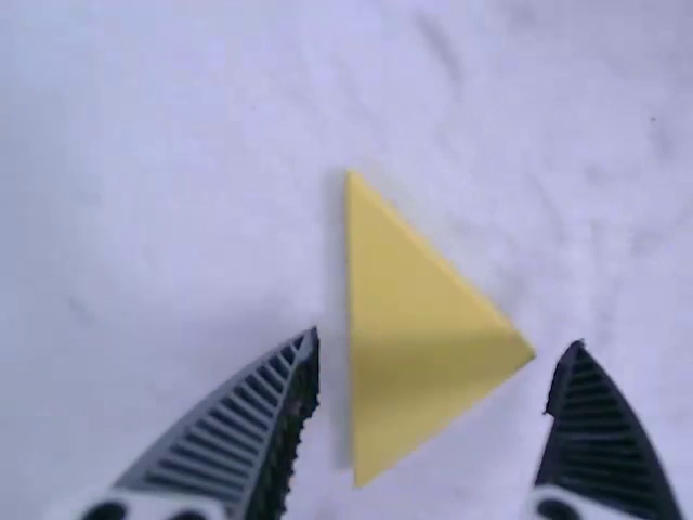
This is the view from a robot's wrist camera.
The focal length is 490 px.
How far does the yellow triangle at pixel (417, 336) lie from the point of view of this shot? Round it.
About 12 centimeters
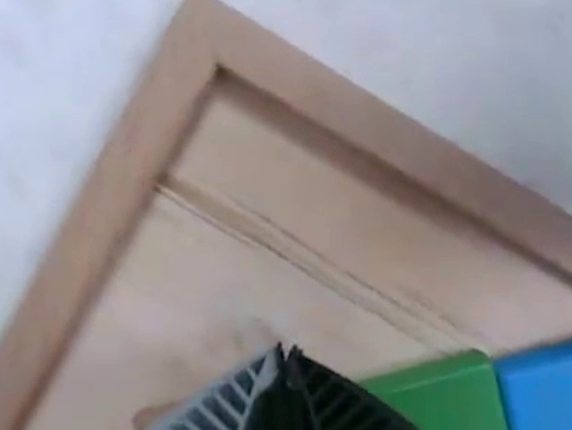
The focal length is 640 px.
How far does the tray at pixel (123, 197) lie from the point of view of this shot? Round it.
About 13 centimeters
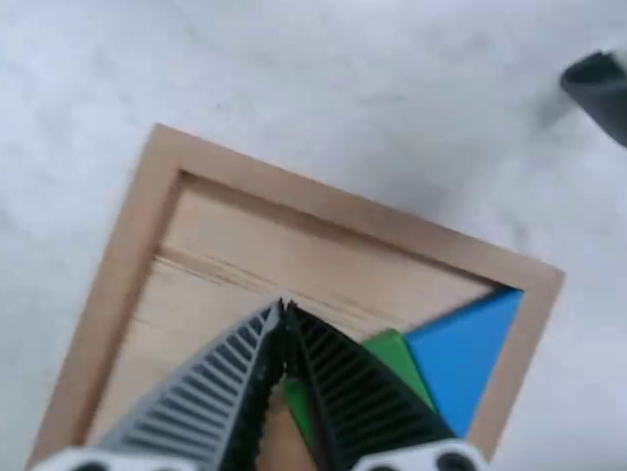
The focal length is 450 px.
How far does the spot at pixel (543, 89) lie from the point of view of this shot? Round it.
About 13 centimeters
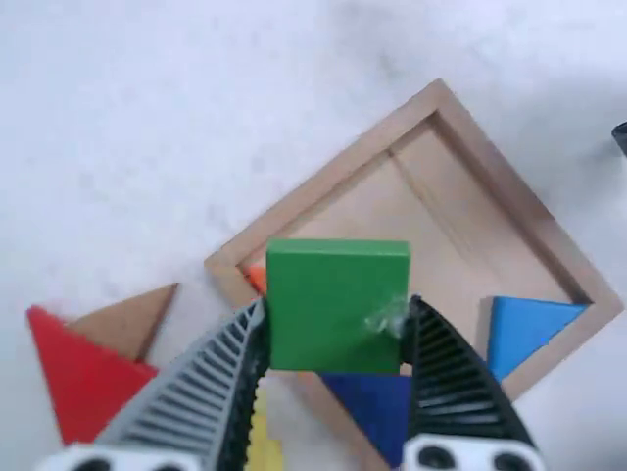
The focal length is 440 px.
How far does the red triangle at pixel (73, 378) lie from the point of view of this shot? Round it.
About 18 centimeters
